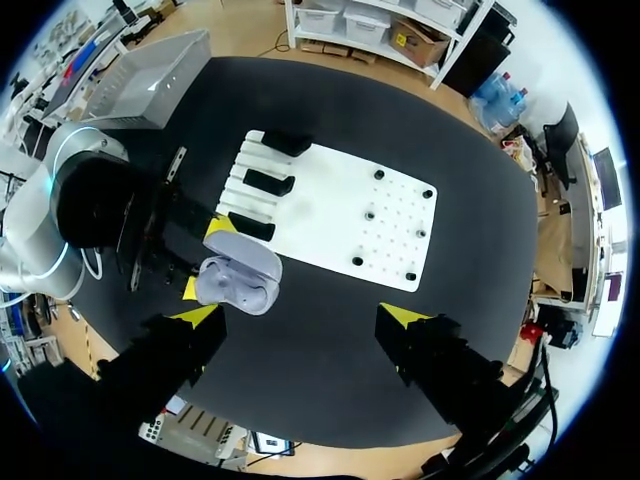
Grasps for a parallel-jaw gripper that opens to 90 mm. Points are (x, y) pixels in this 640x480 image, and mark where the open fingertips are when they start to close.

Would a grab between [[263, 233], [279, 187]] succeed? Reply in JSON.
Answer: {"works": false, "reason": "finger_hits_object"}

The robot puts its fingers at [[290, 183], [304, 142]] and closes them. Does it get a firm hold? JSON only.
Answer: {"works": false, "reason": "finger_hits_object"}

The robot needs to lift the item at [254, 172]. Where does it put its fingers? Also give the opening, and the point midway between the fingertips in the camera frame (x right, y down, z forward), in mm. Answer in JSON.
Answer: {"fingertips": [[265, 201], [276, 171]], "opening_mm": 42, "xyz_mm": [-47, -60, 264]}

